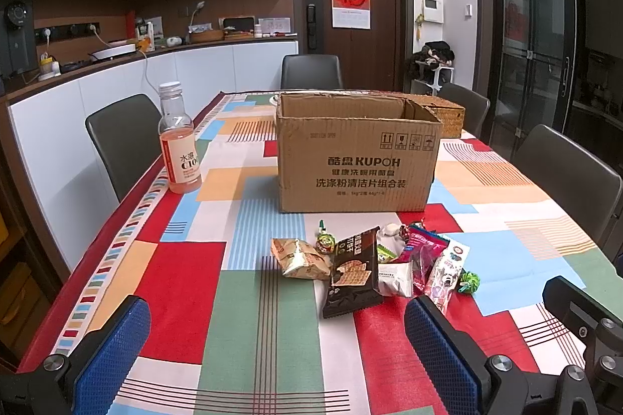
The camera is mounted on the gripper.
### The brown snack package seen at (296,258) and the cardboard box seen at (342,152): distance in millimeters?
166 mm

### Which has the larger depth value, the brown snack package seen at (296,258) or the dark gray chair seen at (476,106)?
the dark gray chair

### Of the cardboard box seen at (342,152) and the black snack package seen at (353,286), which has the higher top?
the cardboard box

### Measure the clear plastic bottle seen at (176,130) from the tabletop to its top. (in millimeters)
180 mm

